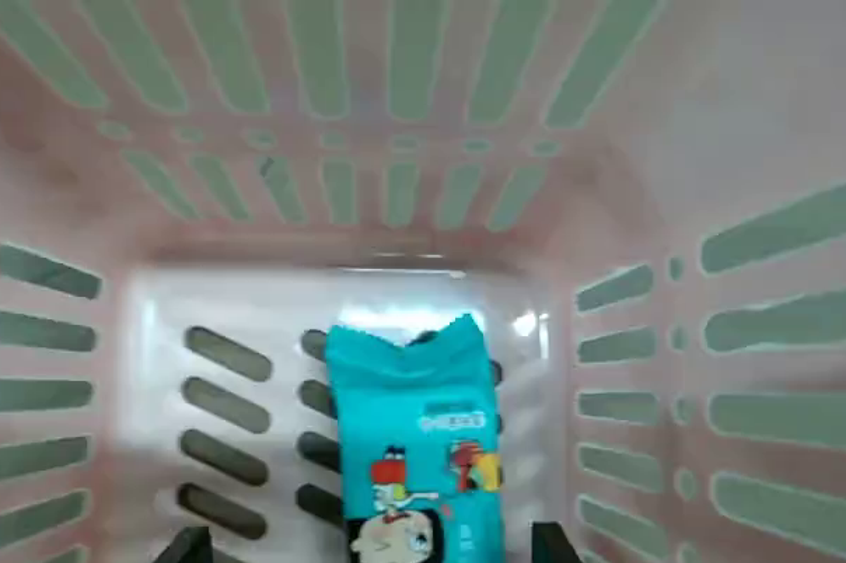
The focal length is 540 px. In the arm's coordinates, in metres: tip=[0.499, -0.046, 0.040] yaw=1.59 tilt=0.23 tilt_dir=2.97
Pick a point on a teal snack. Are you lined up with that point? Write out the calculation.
Teal snack: at (427, 475)
Going straight down, the gripper lands at: (377, 528)
Offset right in the image ~ 0.014 m
Offset up in the image ~ 0.016 m
Image right, in the arm's axes = (cos(yaw), sin(yaw)) = (cos(1.59), sin(1.59)) = (-0.019, 1.000)
Image up, in the arm's axes = (-sin(yaw), cos(yaw)) = (-1.000, -0.019)
Move = offset right * image right + offset up * image up = 0.014 * (-0.019, 1.000) + 0.016 * (-1.000, -0.019) = (-0.016, 0.014) m
Target = tip + move = (0.499, -0.046) + (-0.016, 0.014) = (0.483, -0.032) m
Distance to move = sqrt((-0.016)**2 + 0.014**2) = 0.021 m
Lined up (within 0.02 m)? 0.021 >= 0.02, so no
